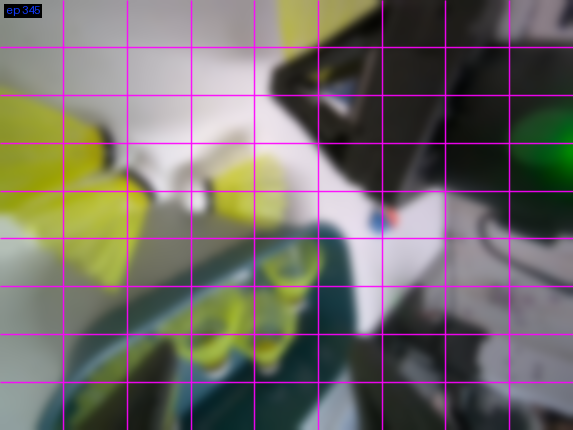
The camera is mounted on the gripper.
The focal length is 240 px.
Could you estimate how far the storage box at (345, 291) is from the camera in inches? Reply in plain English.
10.3 inches from the camera.

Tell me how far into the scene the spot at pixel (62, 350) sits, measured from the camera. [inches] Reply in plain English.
Looks like 5.8 inches.

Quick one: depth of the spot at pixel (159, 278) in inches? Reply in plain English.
Around 7.3 inches.

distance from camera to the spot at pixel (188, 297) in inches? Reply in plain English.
It's about 5.4 inches away.

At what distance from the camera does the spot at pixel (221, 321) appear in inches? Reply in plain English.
Around 8.0 inches.

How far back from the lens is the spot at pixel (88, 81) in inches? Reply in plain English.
Roughly 5.5 inches from the viewpoint.

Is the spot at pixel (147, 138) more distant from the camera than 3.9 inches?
Yes.

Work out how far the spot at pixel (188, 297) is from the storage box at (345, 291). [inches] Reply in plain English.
Roughly 6.9 inches in a straight line.

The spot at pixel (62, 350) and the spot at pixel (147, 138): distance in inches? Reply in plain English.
Close to 5.7 inches.

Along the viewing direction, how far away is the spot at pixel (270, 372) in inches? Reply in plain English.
Depth: 10.2 inches.

